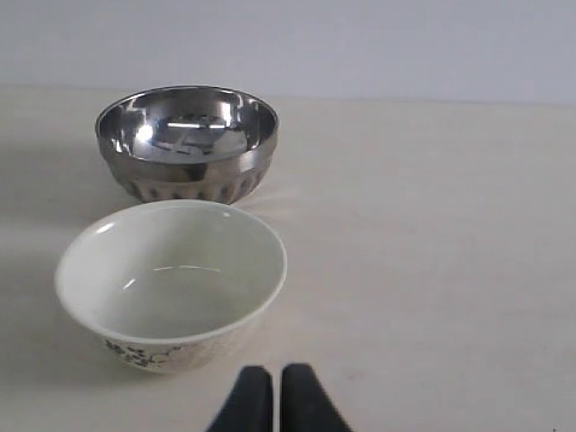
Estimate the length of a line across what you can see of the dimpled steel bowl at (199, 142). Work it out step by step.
Actual size ~ 12.7 cm
Edges: (97, 141), (274, 146)
Size in the image = sqrt((274 - 97)**2 + (146 - 141)**2) = 177 px
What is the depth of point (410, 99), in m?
0.67
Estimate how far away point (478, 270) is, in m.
0.43
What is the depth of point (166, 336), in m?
0.36
